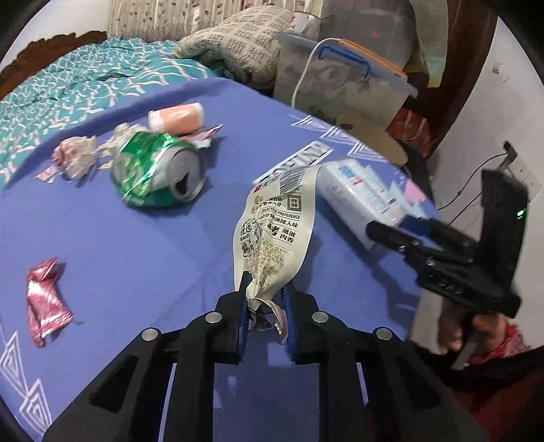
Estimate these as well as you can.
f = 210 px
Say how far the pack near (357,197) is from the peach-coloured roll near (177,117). It's about 10.4in.
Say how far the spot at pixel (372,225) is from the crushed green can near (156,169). It's about 7.9in.
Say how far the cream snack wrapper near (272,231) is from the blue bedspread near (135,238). It's about 5.6in.
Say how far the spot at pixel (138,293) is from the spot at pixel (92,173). It's about 8.3in.
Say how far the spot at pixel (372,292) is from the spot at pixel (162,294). It's about 7.6in.
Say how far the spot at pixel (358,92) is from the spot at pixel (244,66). It's about 14.3in.
